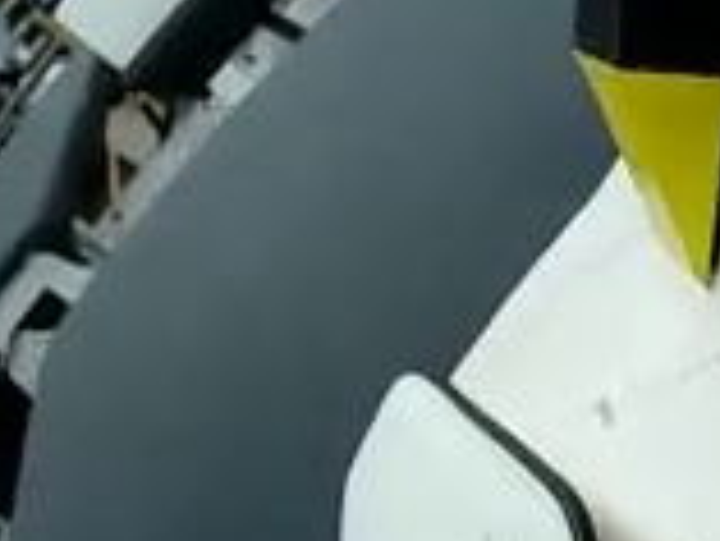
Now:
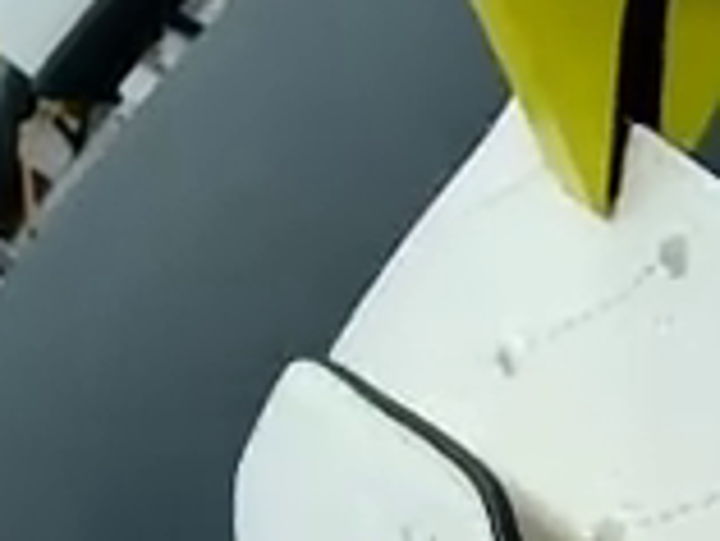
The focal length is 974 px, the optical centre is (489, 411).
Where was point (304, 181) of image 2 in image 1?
[400, 201]
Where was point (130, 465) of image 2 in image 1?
[221, 471]
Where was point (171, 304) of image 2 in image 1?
[265, 315]
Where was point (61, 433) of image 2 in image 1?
[152, 434]
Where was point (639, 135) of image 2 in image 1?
out of view
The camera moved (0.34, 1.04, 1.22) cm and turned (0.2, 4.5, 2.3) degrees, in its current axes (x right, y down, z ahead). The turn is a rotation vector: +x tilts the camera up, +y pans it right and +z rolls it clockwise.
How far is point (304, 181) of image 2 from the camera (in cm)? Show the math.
Match in image 1: (400, 201)
Lens distortion: too large to triangulate
Estimated depth ~ 41.6 cm
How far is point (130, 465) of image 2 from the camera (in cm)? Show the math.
Match in image 1: (221, 471)
Lens distortion: too large to triangulate
Estimated depth ~ 39.5 cm
